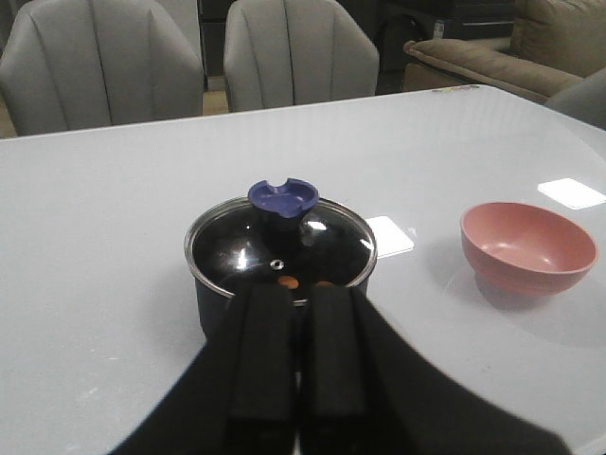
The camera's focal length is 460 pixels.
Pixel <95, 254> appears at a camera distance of 53.3 cm.
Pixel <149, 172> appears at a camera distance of 70.5 cm.
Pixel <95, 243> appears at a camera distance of 55.2 cm.
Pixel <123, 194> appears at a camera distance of 64.6 cm.
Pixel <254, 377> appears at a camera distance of 7.9 cm.
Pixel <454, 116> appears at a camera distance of 96.4 cm.
